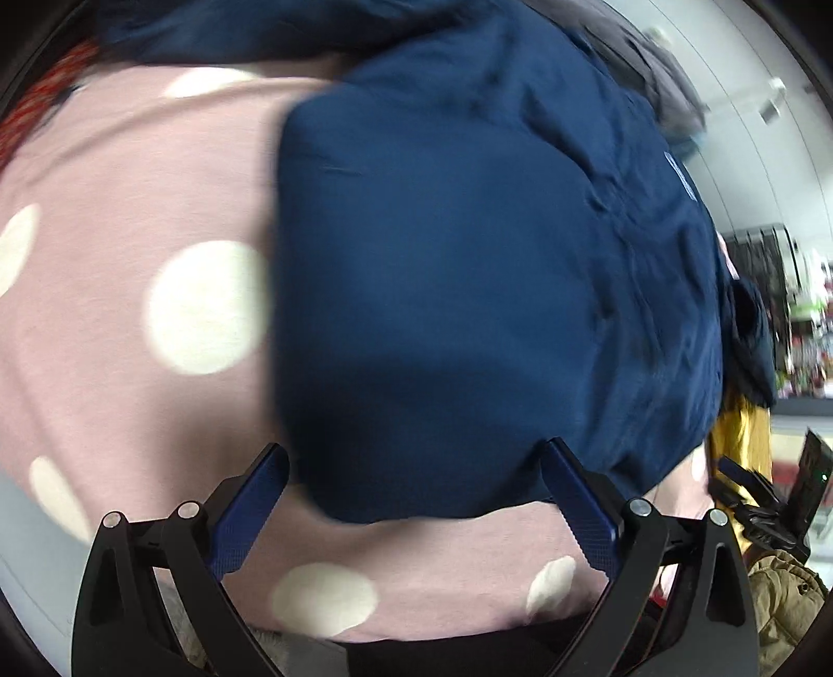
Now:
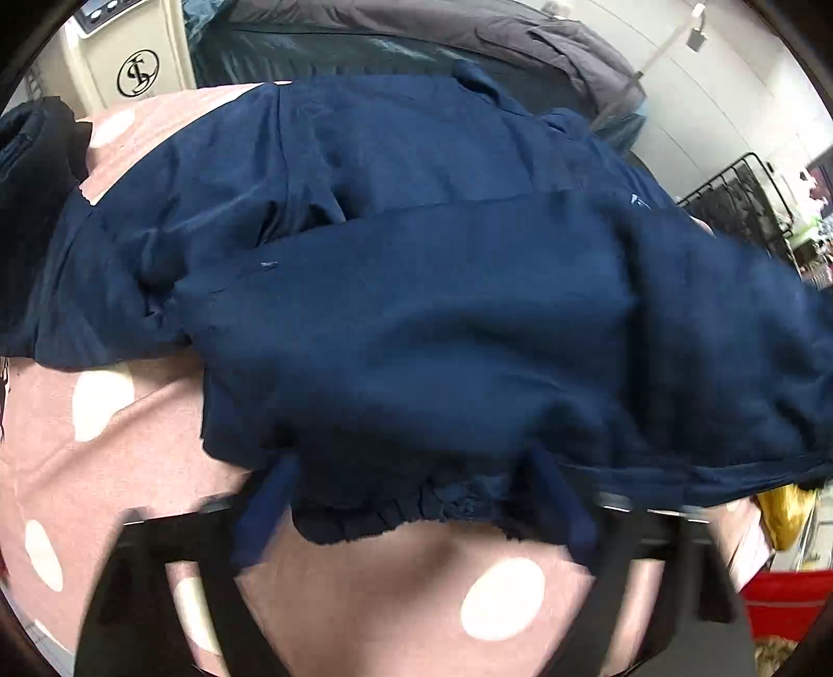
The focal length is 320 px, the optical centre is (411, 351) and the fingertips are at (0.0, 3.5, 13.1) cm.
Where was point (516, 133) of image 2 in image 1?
[602, 88]
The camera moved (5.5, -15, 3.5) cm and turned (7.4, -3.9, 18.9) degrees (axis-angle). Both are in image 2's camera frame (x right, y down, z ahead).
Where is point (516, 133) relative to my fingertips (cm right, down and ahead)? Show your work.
Match in image 1: (602, 88)
Lens distortion: too large to triangulate
Depth ≈ 21.1 cm
Right of the camera ≈ 8.8 cm
Down from the camera ≈ -18.2 cm
Offset = (right, down, depth) - fingertips = (8.8, -18.2, 21.1) - (0.0, 3.5, 13.1) = (8.8, -21.7, 8.0) cm
Between the fingers? no
